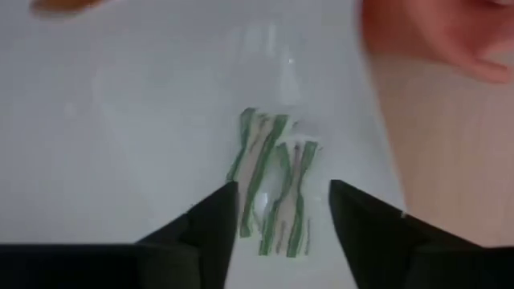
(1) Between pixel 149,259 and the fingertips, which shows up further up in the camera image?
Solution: The fingertips
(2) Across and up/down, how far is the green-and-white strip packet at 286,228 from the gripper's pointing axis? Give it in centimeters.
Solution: right 0.8 and down 5.4
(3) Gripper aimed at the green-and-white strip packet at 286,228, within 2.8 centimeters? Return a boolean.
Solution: False
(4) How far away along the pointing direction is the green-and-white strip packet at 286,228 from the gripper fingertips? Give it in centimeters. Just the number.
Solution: 4.4
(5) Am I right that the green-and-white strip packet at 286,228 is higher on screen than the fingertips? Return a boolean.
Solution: False
